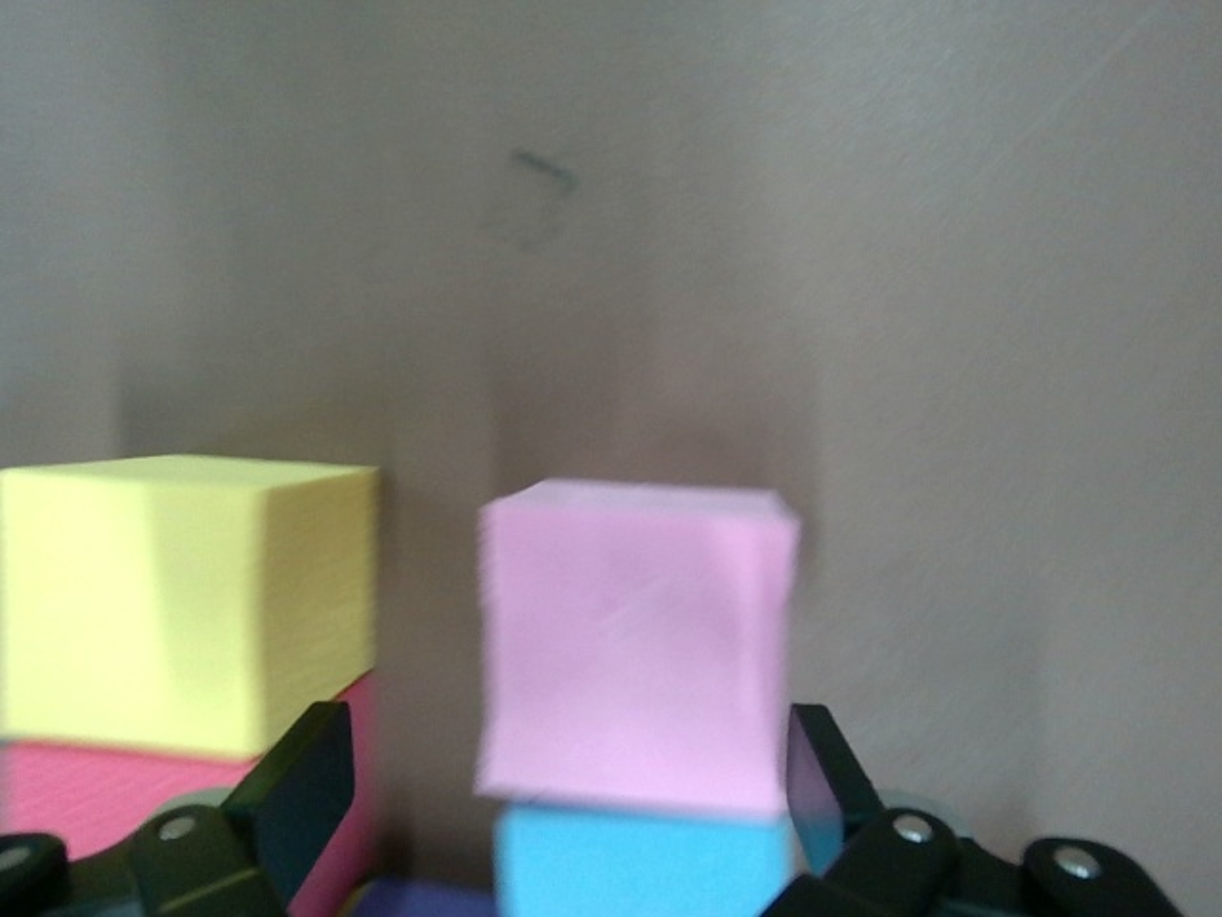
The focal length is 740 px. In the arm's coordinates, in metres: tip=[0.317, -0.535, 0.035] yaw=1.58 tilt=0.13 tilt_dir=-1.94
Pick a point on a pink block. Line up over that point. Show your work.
Pink block: at (638, 597)
Spot straight below the gripper: (570, 746)
Offset right in the picture: about 0.017 m
Offset up in the picture: about 0.037 m
Picture right, in the arm's axes = (cos(yaw), sin(yaw)) = (cos(1.58), sin(1.58)) = (-0.009, 1.000)
Picture up, in the arm's axes = (-sin(yaw), cos(yaw)) = (-1.000, -0.009)
Move = offset right * picture right + offset up * picture up = 0.017 * (-0.009, 1.000) + 0.037 * (-1.000, -0.009) = (-0.037, 0.017) m
Goal = tip + move = (0.317, -0.535) + (-0.037, 0.017) = (0.280, -0.518) m
Length of the move = sqrt((-0.037)^2 + 0.017^2) = 0.041 m
Lined up before moving (within 0.02 m)? 0.041 >= 0.02, so no
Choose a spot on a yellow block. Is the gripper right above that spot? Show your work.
Yellow block: at (188, 593)
Spot straight below the gripper: (570, 746)
Offset right in the picture: about -0.080 m
Offset up in the picture: about 0.038 m
Picture right, in the arm's axes = (cos(yaw), sin(yaw)) = (cos(1.58), sin(1.58)) = (-0.009, 1.000)
Picture up, in the arm's axes = (-sin(yaw), cos(yaw)) = (-1.000, -0.009)
Move = offset right * picture right + offset up * picture up = -0.080 * (-0.009, 1.000) + 0.038 * (-1.000, -0.009) = (-0.037, -0.080) m
Goal = tip + move = (0.317, -0.535) + (-0.037, -0.080) = (0.280, -0.615) m
Length of the move = sqrt((-0.037)^2 + (-0.080)^2) = 0.088 m
Lined up (within 0.02 m)? 0.088 >= 0.02, so no
